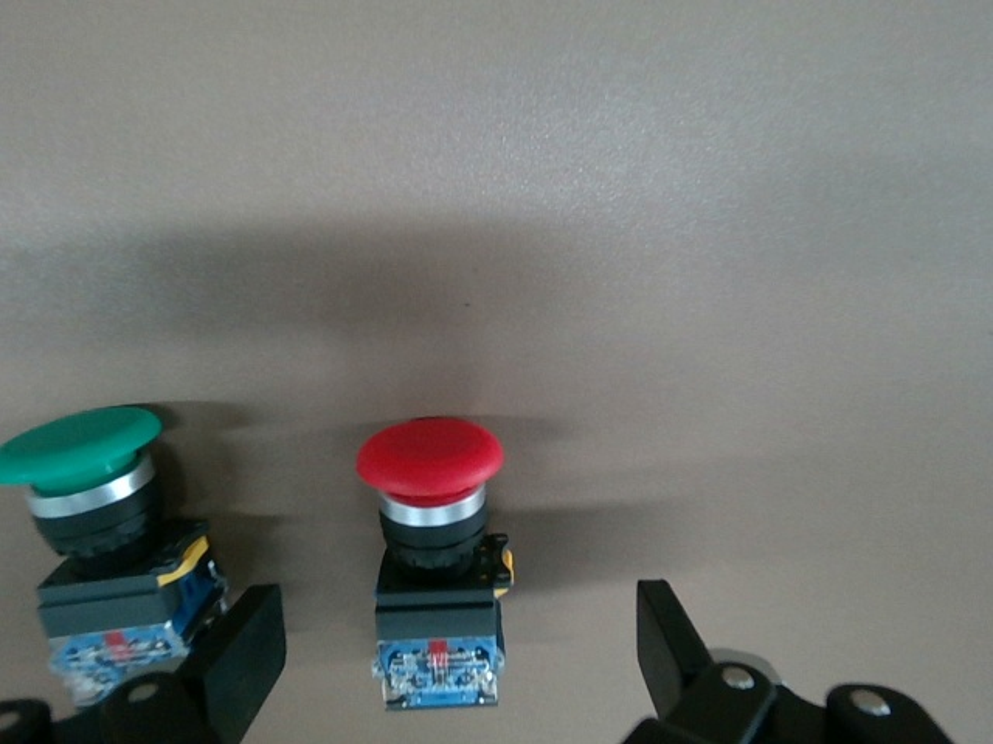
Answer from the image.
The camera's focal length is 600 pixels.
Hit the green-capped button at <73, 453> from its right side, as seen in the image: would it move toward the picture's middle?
no
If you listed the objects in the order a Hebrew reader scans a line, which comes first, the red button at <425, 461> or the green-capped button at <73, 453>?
the red button
